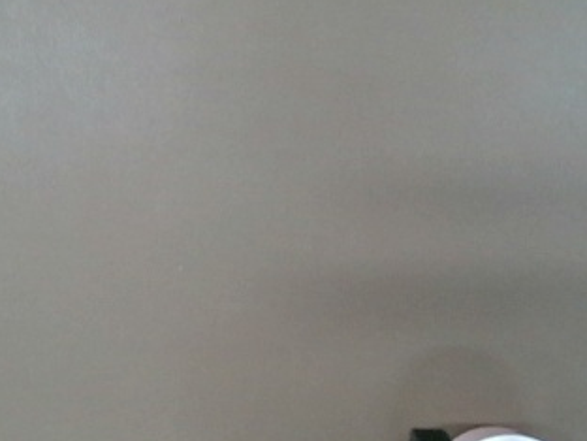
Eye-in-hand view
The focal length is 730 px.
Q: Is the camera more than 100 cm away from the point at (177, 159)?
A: no
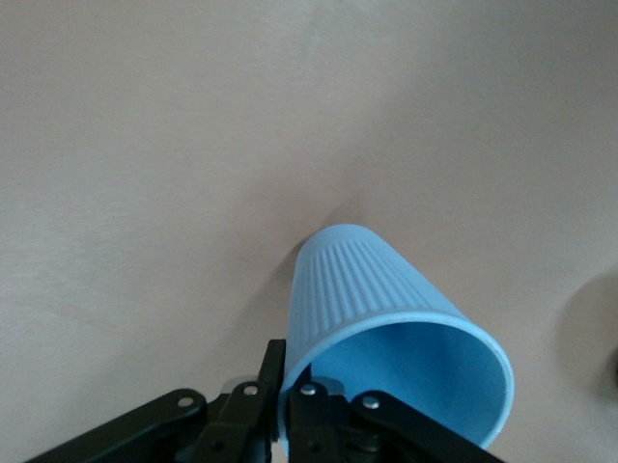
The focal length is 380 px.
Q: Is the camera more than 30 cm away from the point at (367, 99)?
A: no
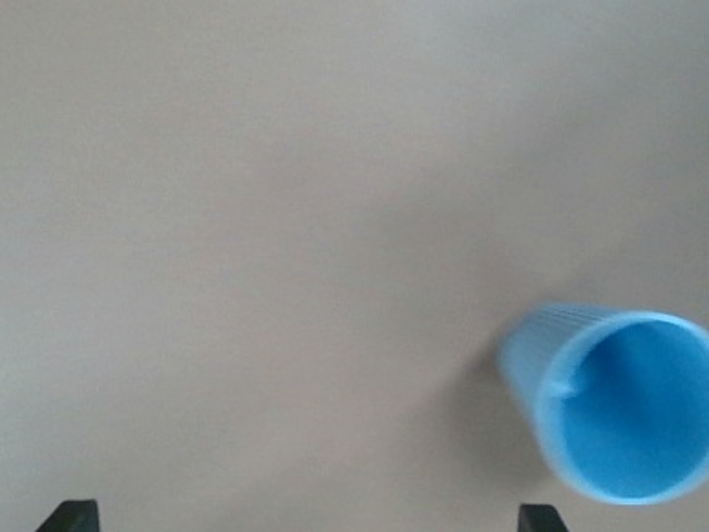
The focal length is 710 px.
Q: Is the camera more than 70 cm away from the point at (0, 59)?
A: no
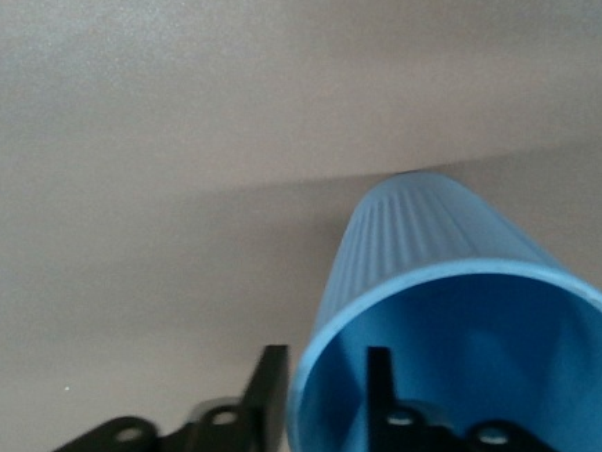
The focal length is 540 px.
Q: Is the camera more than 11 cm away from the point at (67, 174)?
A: yes
